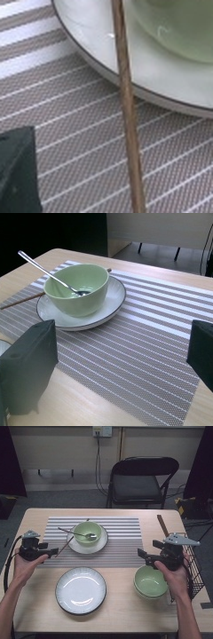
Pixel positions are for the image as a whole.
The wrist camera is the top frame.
Which one is closer to the lens, the spot at (34, 16) or the brown chopstick at (126, 95), in this image?
The brown chopstick at (126, 95)
The spot at (144, 109) closer than 120mm to the lens?
No
Tell me if the spot at (29, 151) is farther away than the spot at (16, 15).
No
what is distance of the spot at (210, 55) to the camera
211mm
I want to know how far the spot at (86, 142) is from the camera.
198mm
How far off is the spot at (45, 103) from the brown chopstick at (126, 95)?
54mm
What's the depth of the spot at (45, 103) in this frame?
208mm
